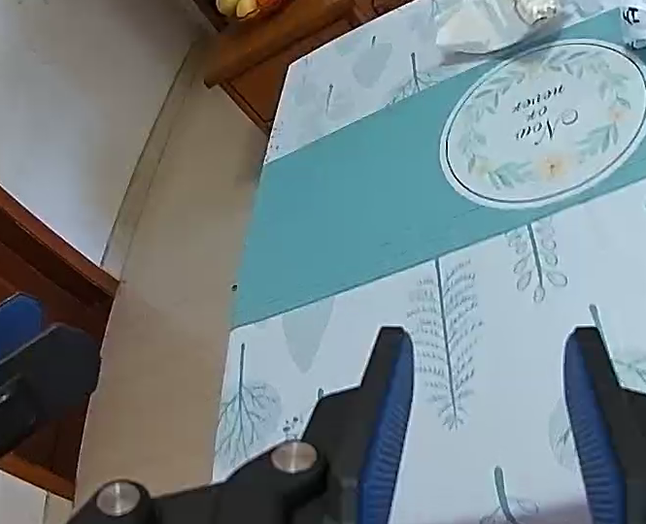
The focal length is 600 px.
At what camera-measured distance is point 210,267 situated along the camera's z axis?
1949mm

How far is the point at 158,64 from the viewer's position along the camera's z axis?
2975 millimetres

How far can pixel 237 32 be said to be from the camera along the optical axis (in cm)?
163.5

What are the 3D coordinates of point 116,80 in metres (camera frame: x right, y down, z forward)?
(-1.047, -0.827, 2.683)

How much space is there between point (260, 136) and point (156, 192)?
62.4cm

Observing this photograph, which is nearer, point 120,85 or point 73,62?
point 73,62

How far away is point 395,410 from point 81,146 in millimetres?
2612

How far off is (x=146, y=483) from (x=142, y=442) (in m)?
0.140

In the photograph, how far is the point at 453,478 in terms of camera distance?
36.1cm

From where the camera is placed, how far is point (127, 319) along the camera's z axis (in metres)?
2.123

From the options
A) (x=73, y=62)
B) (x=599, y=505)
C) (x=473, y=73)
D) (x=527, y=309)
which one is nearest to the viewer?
(x=599, y=505)

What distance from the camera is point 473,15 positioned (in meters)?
0.554

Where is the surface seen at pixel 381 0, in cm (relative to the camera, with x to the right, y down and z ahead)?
(13.4, -70.0, 148.7)

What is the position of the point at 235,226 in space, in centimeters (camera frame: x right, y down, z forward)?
(-29.6, -11.2, 198.6)

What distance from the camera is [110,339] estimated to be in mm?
2144

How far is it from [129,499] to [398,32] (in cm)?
71.8

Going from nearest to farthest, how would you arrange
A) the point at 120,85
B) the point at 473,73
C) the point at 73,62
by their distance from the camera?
the point at 473,73, the point at 73,62, the point at 120,85

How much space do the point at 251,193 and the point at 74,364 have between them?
1930mm

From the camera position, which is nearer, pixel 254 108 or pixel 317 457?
pixel 317 457

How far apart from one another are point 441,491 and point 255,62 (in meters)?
1.362

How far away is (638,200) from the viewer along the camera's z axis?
37.5 cm

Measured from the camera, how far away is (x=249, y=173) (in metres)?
2.127

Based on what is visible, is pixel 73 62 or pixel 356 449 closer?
pixel 356 449
